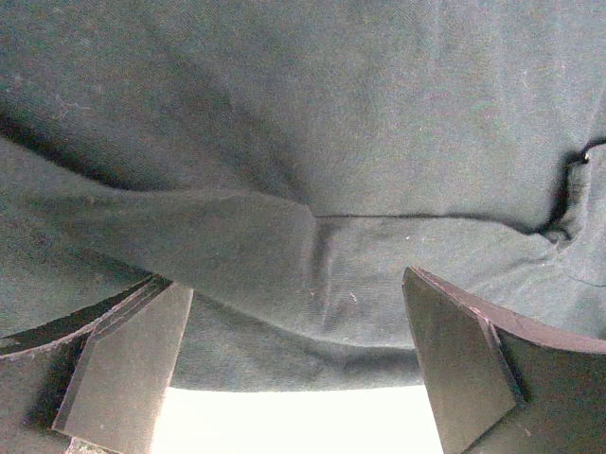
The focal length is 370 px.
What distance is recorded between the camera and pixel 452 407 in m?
0.10

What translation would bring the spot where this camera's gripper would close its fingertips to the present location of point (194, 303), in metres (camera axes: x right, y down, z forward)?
(-0.045, 0.015, 0.016)

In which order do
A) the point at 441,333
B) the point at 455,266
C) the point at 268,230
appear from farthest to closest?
the point at 455,266 > the point at 268,230 > the point at 441,333

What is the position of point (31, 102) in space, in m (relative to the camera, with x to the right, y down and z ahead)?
(-0.078, -0.036, 0.105)

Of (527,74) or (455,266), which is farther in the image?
(455,266)

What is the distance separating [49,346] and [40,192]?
0.07 m

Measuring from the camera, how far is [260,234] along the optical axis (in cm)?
15.6

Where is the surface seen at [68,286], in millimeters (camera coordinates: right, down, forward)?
(-87, 21, 136)

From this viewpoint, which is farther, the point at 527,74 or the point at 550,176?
the point at 550,176

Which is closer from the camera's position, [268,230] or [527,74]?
[268,230]

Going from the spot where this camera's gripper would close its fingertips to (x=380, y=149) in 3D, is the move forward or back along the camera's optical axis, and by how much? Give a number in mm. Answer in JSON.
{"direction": "forward", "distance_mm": 23}

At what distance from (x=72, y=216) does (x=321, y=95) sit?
10.0 cm

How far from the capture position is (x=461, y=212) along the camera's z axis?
8.73 inches

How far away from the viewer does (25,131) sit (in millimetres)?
108

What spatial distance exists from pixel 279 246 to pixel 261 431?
0.13 meters

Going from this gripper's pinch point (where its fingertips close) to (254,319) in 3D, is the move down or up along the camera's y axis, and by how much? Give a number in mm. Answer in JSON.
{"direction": "down", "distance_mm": 26}

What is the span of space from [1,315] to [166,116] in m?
0.09

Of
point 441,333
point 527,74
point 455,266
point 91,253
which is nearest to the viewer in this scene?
point 441,333

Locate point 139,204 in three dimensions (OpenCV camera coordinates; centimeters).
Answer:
(-5.8, -0.9, 13.1)

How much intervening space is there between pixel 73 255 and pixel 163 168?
0.04 meters

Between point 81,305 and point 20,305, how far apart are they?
19 mm

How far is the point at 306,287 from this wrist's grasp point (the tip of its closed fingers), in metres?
0.03

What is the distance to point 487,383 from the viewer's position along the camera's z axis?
0.279 ft

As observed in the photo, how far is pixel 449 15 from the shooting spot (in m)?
0.16

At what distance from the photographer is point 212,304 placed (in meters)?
0.17

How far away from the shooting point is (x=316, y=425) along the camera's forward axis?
0.823ft

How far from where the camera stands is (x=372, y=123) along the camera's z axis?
0.536 ft
